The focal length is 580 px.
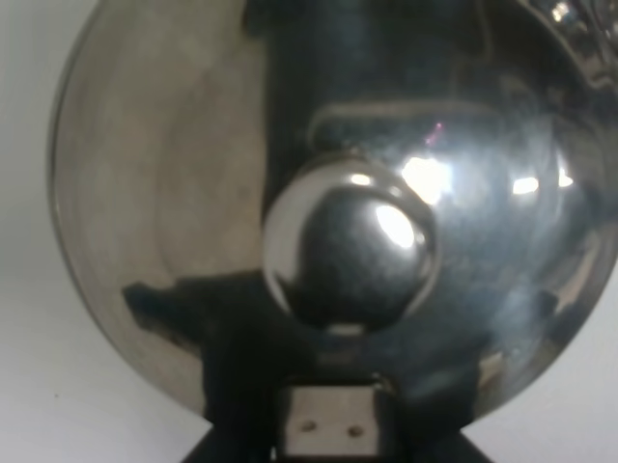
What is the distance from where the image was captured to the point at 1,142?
21.5 cm

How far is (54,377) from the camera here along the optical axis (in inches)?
9.17

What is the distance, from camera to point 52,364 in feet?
0.760

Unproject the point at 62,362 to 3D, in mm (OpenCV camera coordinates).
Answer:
(-98, 50, 231)

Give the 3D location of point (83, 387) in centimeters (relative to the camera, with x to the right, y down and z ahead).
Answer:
(-9.0, 6.0, 23.2)

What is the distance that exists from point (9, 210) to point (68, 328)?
0.049m

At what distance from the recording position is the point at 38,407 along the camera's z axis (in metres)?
0.237

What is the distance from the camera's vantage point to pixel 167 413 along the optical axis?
227mm

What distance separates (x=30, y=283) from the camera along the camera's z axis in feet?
0.740

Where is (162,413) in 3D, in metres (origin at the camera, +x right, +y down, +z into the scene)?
(-0.058, 0.069, 0.227)

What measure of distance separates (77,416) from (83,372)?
0.019m

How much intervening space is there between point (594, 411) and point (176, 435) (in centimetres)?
15.1

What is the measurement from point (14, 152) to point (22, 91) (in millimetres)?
23

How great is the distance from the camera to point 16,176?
0.217 meters

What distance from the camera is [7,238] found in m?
0.223

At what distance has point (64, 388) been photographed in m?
0.233

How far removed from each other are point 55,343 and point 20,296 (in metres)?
0.022
